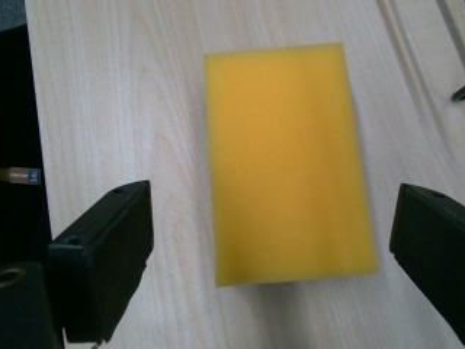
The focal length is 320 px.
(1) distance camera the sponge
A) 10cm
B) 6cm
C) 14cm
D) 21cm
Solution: C
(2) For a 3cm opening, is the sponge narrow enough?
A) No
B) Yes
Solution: A
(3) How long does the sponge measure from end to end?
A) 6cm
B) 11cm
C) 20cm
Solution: B
